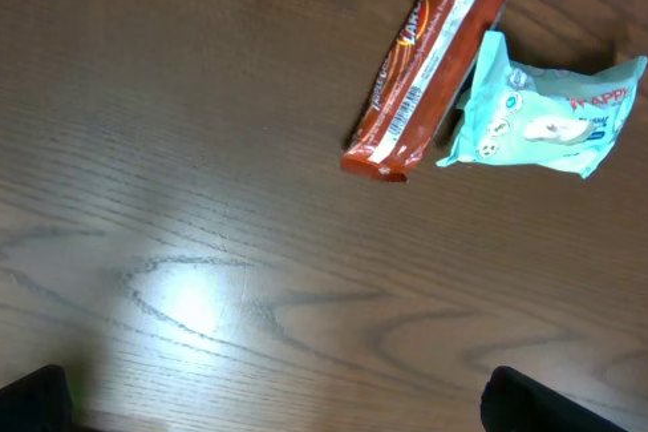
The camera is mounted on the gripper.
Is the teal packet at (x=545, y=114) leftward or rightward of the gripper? right
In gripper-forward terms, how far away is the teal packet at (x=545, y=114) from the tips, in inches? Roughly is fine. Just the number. 8
